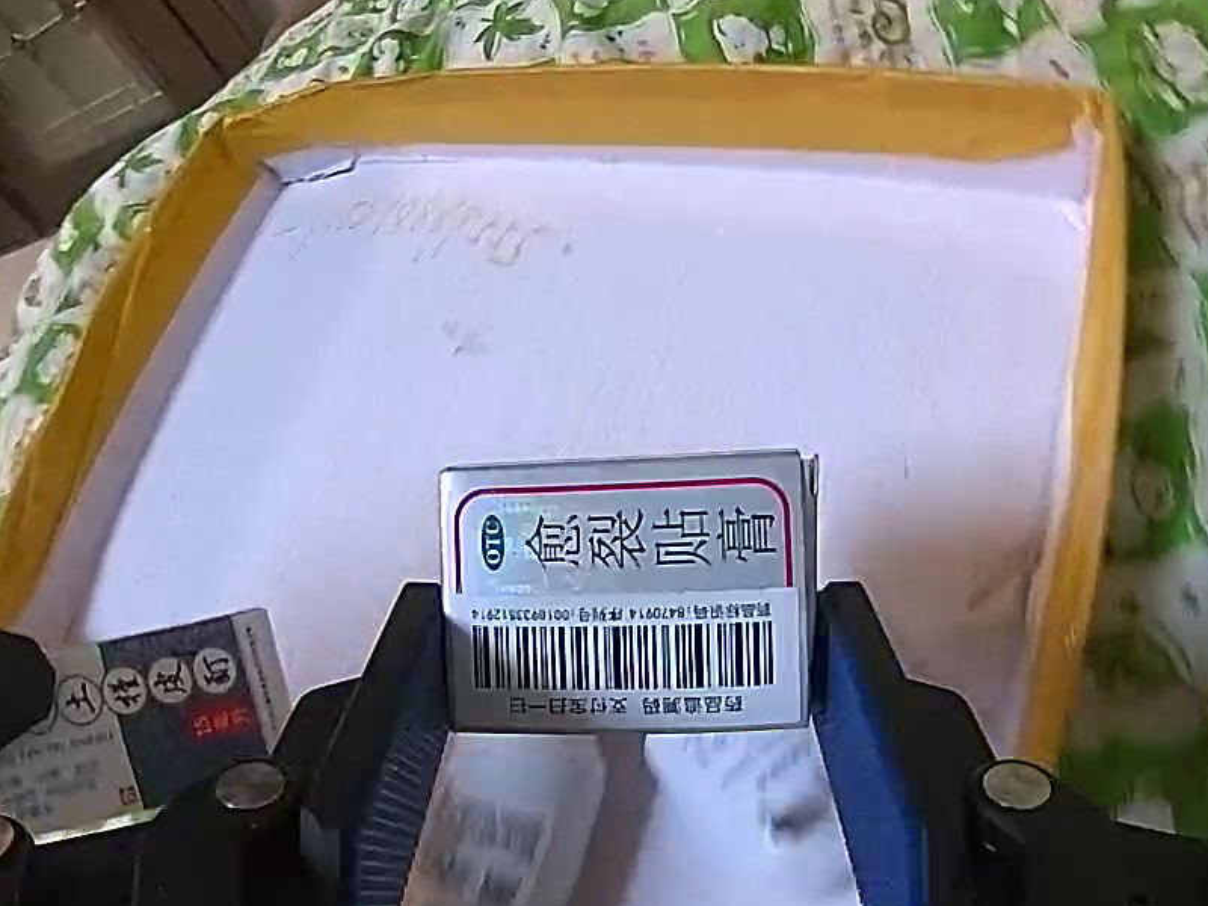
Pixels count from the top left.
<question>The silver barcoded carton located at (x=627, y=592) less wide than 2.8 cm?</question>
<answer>No</answer>
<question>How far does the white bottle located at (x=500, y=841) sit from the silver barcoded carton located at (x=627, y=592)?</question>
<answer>They're about 9.5 cm apart.</answer>
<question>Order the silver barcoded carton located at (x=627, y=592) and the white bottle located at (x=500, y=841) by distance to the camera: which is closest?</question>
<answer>The silver barcoded carton, it seems.</answer>
